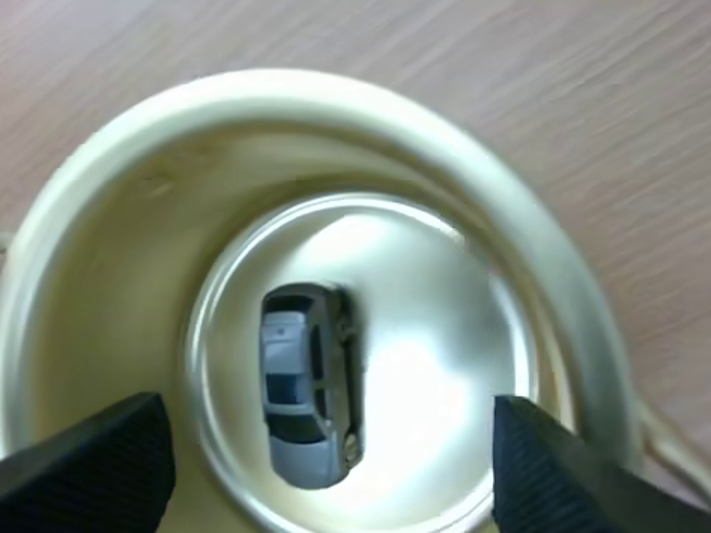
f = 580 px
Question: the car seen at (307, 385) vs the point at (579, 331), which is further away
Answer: The more distant is the car seen at (307, 385).

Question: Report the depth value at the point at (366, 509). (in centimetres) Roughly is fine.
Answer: Its depth is about 19 centimetres.

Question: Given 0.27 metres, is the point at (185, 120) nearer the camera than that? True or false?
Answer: true

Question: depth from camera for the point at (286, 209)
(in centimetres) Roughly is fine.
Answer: 19 centimetres, roughly.

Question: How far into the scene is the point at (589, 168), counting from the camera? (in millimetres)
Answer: 167 millimetres, roughly.

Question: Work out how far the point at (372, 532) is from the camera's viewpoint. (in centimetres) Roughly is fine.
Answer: It's roughly 19 centimetres from the lens.

